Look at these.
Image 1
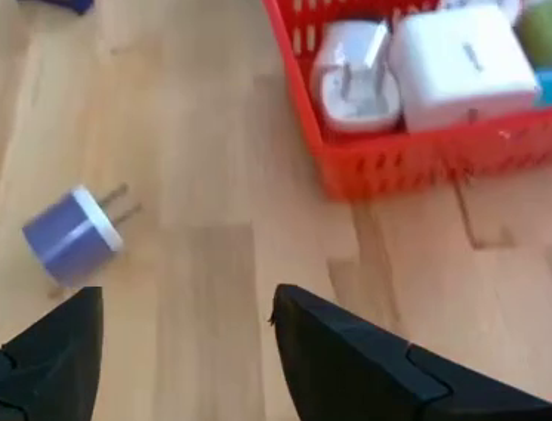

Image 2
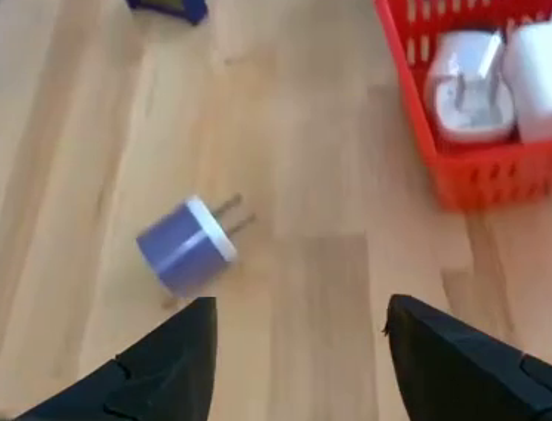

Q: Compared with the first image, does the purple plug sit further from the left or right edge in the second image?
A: Left
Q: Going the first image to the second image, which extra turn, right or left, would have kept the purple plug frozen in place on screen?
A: Right
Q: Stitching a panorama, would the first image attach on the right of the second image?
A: Yes
